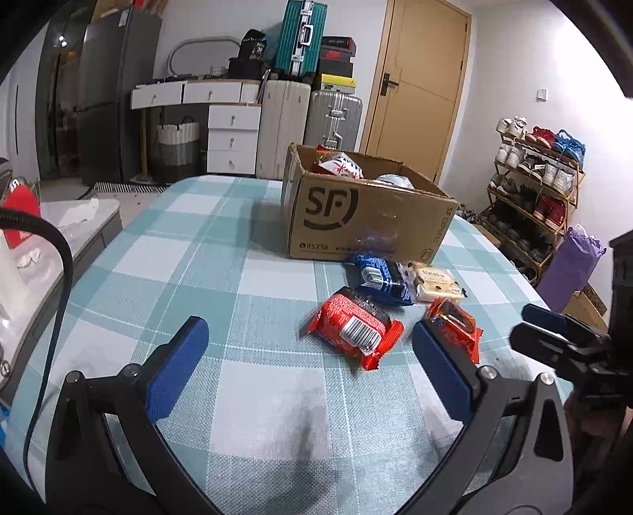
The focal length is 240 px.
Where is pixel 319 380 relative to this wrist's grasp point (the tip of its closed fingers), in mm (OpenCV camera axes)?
(8, 80, 60)

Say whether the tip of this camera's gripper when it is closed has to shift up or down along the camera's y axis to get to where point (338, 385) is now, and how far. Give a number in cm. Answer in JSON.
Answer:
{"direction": "down", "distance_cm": 8.5}

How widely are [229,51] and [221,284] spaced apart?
224.0 cm

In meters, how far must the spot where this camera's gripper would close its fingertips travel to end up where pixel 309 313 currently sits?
0.131

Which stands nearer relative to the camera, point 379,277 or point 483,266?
point 379,277

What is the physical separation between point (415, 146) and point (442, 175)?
0.619 meters

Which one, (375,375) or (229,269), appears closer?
(375,375)

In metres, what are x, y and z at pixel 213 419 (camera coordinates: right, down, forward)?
(-0.076, 0.132, 0.141)

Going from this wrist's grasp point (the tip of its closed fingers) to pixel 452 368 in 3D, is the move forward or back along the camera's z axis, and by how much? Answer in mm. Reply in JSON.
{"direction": "back", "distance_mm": 61}

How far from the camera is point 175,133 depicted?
159.1cm

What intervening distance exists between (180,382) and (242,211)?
37.6 cm

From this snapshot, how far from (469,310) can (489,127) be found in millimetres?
2850

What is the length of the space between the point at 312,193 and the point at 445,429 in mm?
289

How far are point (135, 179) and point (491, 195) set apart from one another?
3467 millimetres

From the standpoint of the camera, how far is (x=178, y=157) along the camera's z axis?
5.639 feet

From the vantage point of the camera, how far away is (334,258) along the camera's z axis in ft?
1.103

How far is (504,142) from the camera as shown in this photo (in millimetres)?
1569

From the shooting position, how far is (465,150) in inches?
95.08

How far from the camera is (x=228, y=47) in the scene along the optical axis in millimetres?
1483

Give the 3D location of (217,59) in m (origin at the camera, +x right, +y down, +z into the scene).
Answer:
(-0.826, -1.668, 1.534)

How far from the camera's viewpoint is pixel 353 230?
0.314m

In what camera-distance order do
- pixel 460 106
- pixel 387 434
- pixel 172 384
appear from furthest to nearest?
pixel 460 106 → pixel 387 434 → pixel 172 384

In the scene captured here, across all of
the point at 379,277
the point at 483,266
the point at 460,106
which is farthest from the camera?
the point at 460,106

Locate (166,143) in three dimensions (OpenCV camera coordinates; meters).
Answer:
(-1.210, -0.878, 1.623)

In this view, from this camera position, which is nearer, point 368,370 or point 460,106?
point 368,370

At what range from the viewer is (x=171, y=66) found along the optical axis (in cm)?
148.3

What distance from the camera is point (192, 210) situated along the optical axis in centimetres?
39.9
